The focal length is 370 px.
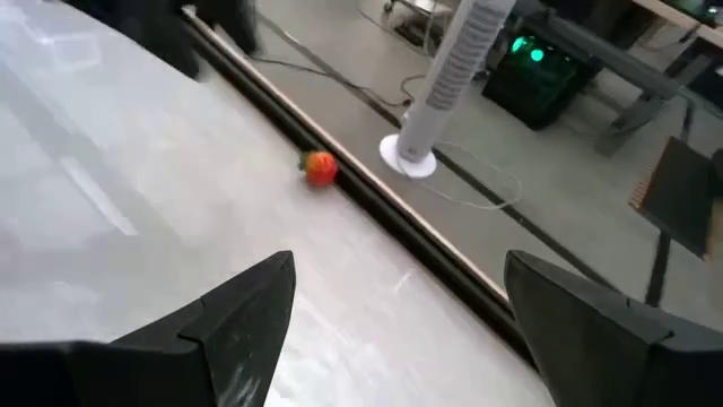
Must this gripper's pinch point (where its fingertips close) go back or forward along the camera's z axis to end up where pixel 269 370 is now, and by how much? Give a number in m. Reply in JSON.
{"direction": "back", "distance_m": 0.022}

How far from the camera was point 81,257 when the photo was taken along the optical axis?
0.818 ft

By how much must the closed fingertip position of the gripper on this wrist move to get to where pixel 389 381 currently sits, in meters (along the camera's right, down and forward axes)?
(0.006, 0.105, 0.151)

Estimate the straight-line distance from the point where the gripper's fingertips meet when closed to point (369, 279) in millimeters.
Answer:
203

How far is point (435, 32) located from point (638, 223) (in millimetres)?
1947

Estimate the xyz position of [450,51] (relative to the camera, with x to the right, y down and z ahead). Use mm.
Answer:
(316, -580, 1359)

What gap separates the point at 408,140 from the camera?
1702 mm

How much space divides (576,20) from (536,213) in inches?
56.91

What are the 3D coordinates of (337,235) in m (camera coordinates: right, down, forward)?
(-0.025, 0.025, 0.327)

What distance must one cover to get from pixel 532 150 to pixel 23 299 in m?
2.438

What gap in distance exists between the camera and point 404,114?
2.096 meters

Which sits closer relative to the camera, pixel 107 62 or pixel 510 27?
pixel 107 62

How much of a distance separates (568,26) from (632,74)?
0.486 meters

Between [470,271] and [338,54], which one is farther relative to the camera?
[338,54]

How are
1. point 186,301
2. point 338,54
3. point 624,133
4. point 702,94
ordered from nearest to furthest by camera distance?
point 186,301 < point 338,54 < point 624,133 < point 702,94

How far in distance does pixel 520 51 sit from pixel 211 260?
2.590 metres

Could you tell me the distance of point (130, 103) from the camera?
353 mm

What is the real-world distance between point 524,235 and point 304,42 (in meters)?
1.724

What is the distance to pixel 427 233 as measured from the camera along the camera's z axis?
13.47 inches

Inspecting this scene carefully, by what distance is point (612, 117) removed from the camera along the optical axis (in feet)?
9.657

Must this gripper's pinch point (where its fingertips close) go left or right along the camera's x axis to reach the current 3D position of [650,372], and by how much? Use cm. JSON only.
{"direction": "right", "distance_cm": 3.5}

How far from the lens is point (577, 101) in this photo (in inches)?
116.50

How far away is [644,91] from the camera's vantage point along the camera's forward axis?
2.207 metres

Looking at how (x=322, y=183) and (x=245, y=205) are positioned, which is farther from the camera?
(x=322, y=183)

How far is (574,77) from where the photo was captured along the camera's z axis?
2235mm

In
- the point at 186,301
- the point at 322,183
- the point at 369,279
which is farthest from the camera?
the point at 322,183

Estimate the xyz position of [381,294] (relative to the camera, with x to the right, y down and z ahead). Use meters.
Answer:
(0.013, 0.071, 0.303)
